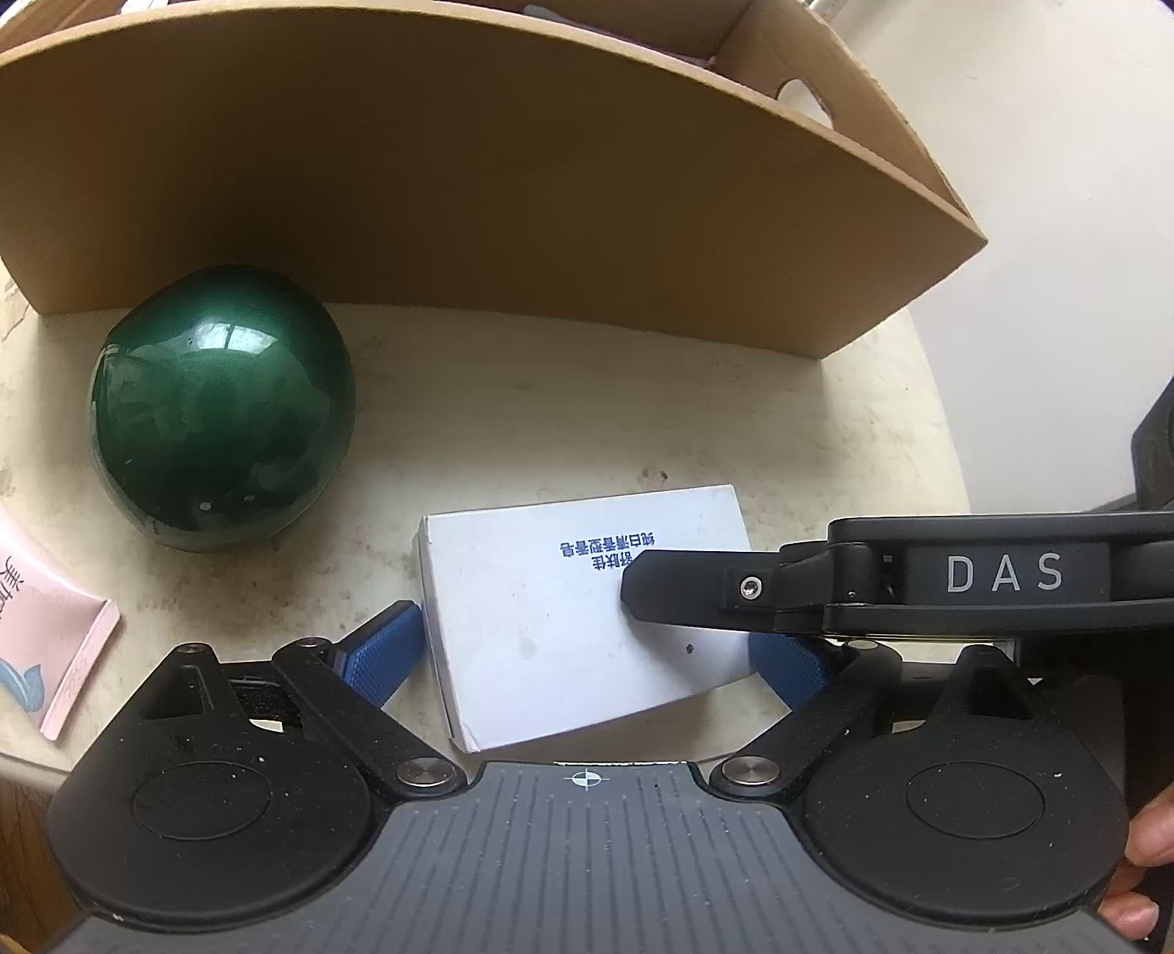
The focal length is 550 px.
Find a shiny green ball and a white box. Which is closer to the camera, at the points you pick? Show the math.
Shiny green ball: at (221, 411), depth ≈ 9.8 cm
White box: at (573, 616), depth ≈ 13.3 cm
Compare the depths: 9.8 < 13.3
Closer to the camera: shiny green ball
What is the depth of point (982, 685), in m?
0.08
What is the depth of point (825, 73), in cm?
20.0
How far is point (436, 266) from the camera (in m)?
0.17
